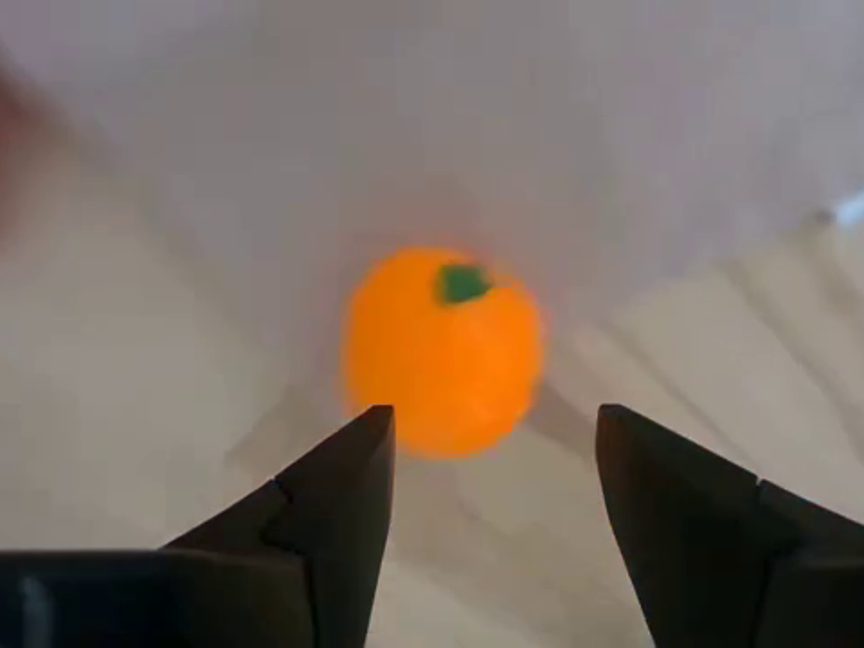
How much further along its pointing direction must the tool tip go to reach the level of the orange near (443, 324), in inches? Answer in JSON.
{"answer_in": 1.4}
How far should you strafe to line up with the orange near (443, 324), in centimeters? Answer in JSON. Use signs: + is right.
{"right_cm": -1.2}
